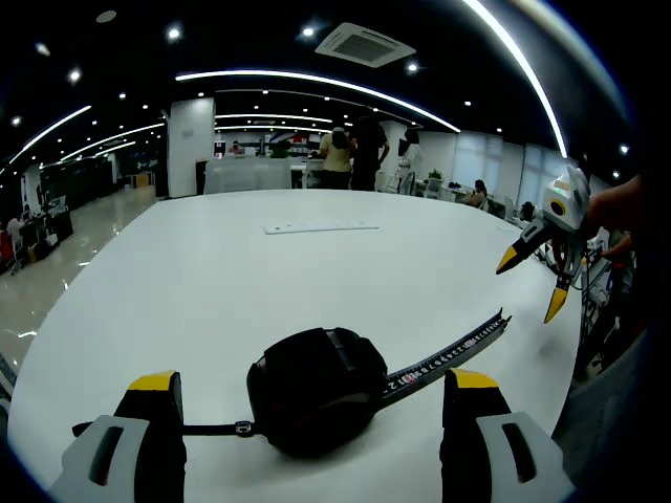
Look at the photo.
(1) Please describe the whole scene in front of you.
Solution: I see a large open office with a dark ceiling, bright strip lights and several people in the background. A big white surface fills the foreground, with a black item and its extended blade lying near my gripper fingers. Another gripper with yellow tips is held out at the right.
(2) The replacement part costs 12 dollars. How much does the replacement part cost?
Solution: The replacement part costs 12 dollars.
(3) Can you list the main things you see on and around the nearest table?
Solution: Tape measure, flat white strip, grippers, people
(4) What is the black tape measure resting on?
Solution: The black tape measure is resting on the white table.
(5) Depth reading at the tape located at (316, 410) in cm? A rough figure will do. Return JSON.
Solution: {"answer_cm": 10}
